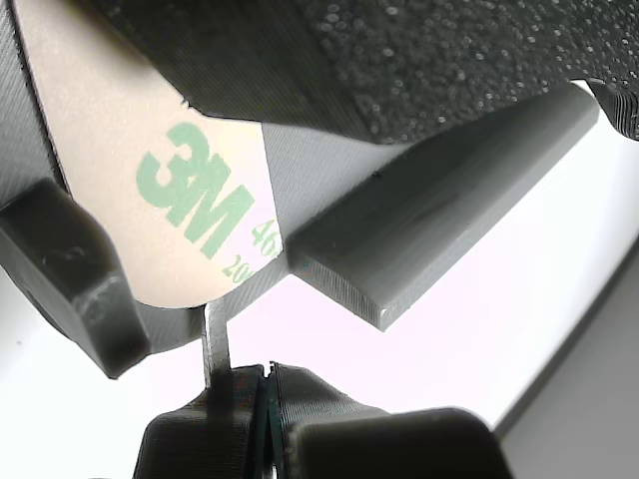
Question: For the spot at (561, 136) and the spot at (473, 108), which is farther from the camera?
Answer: The spot at (561, 136)

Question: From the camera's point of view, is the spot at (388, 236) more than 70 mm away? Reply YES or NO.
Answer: YES

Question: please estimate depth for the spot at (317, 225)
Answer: 124 mm

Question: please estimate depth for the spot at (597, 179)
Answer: 469 mm

